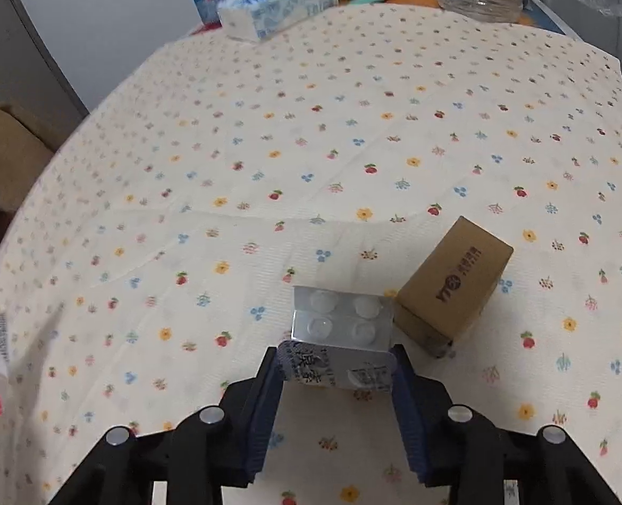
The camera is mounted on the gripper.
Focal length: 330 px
How far away does the tissue pack at [278, 4] sit from the point where this was shot? Tell me briefly.
Looks like 0.310 metres.

Can you tell how far the spot at [373, 443] is from the camera? Tell me briefly.
About 0.113 metres.

depth of the spot at [304, 355]
Tell me briefly.
I'd say 0.110 metres.

Does the gap between the lens and the blister pack at [342, 326] exceed 0.3 metres? Write 1 for yes and 0 for no.
0

Work out how much farther the spot at [188, 92] lies from the camera than the spot at [551, 101] does. Tell me briefly.
0.108 metres farther.

How far is the small brown cardboard box at [456, 280] from where the picture was taken? Tell me briefly.
Approximately 0.107 metres.

